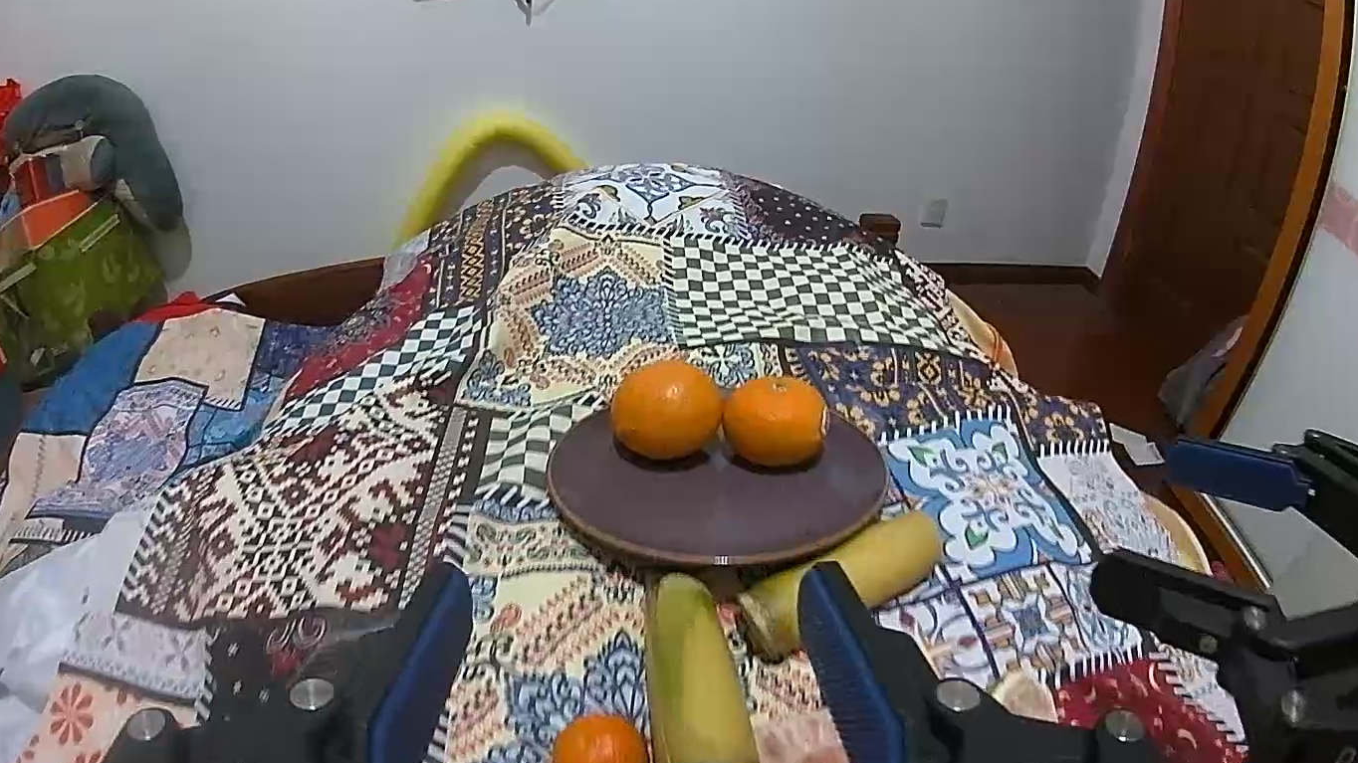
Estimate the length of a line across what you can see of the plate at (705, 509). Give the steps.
Real span ≈ 18.2 cm
Edge pixels: (547, 485), (884, 494)
Span in pixels = √((884 − 547)² + (494 − 485)²) = 337 px
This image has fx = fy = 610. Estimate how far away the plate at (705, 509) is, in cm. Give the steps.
Depth = focal length × real span / span in pixels = 610 × 18.2 / 337 = 32.9 cm
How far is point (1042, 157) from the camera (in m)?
1.560
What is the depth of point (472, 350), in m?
0.454
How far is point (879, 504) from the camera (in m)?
0.296
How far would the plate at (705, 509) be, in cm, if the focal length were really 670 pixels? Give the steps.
Depth = focal length × real span / span in pixels = 670 × 18.2 / 337 = 36.2 cm
